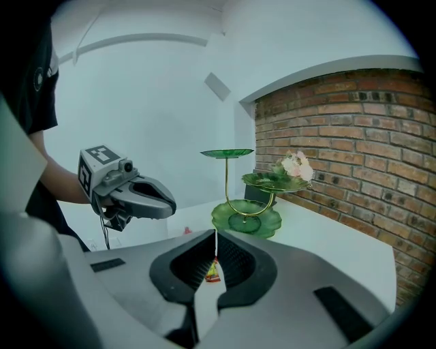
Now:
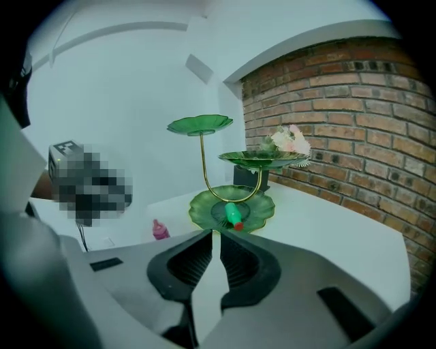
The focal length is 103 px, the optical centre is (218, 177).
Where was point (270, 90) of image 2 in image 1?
[281, 114]
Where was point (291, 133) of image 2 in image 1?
[298, 159]
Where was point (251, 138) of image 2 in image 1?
[260, 155]
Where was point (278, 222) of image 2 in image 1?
[284, 233]
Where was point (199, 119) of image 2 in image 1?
[231, 151]
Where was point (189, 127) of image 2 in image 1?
[221, 154]
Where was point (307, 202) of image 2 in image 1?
[308, 217]
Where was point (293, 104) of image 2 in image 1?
[302, 129]
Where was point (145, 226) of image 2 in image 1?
[169, 232]
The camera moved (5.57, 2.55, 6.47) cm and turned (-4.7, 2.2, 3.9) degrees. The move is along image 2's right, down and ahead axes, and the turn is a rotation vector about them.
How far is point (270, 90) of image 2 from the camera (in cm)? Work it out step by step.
In image 1: (281, 114)
Lens distortion: too large to triangulate
Depth by eye ≈ 46.3 cm
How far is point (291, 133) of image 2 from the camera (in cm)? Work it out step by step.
In image 1: (298, 159)
Lens distortion: too large to triangulate
Depth by eye ≈ 30.8 cm
